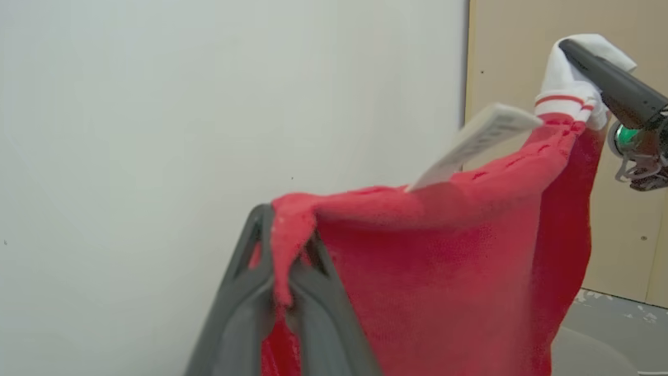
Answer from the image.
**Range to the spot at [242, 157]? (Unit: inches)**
27.7 in

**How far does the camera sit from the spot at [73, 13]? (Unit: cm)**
50.1 cm

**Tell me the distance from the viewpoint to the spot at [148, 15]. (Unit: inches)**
22.5 in

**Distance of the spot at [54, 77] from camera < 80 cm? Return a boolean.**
true

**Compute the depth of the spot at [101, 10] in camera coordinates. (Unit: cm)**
52.5 cm

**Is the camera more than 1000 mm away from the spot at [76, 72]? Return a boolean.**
false

